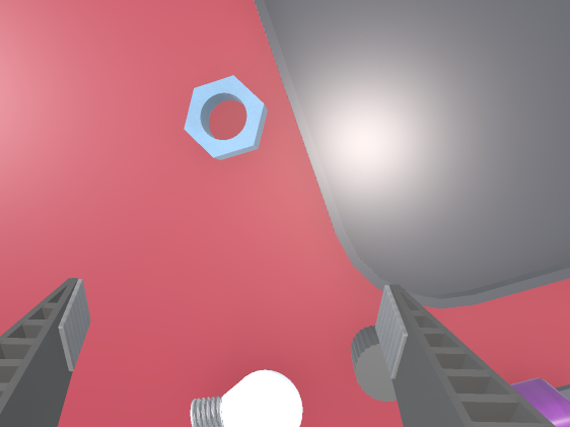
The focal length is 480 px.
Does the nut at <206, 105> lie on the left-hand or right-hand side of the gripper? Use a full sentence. To reach the nut at <206, 105>, the hand has to go left.
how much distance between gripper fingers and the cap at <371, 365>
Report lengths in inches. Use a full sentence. The distance separating the cap at <371, 365> from the fingertips is 5.0 inches.
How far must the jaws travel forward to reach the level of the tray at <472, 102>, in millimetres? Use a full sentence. Along the tool axis, the tray at <472, 102> sits beyond the tool tip by 139 millimetres.
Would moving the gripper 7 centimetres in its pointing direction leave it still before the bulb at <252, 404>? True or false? false
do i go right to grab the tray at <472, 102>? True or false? true
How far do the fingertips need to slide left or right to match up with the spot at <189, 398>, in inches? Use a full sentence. The left-right offset of the spot at <189, 398> with respect to the end effector is 1.0 inches to the left.
